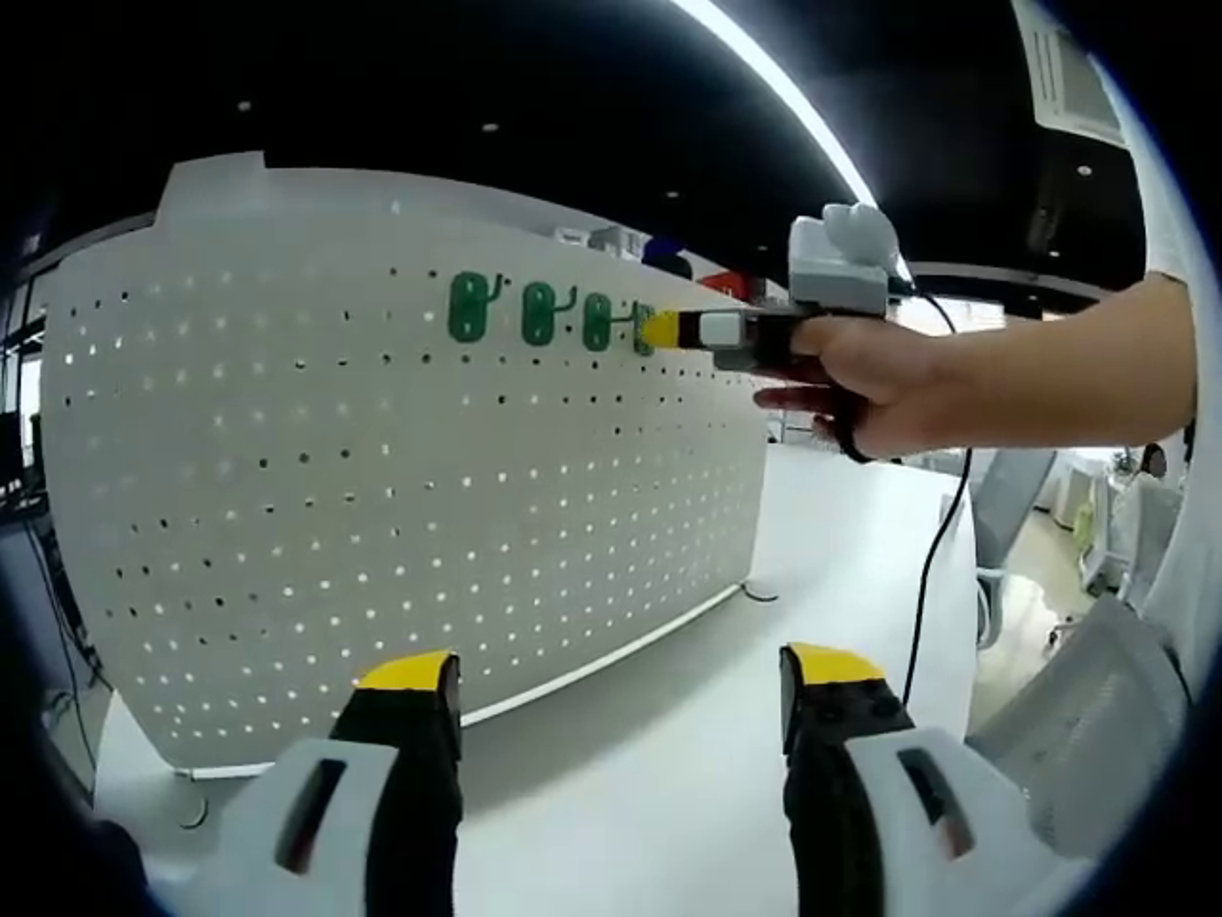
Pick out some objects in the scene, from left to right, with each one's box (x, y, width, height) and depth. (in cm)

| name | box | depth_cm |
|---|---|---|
| green hook | [447, 271, 57, 73] | 22.4 |
| green hook | [521, 281, 58, 65] | 25.9 |
| green hook | [582, 292, 31, 60] | 29.4 |

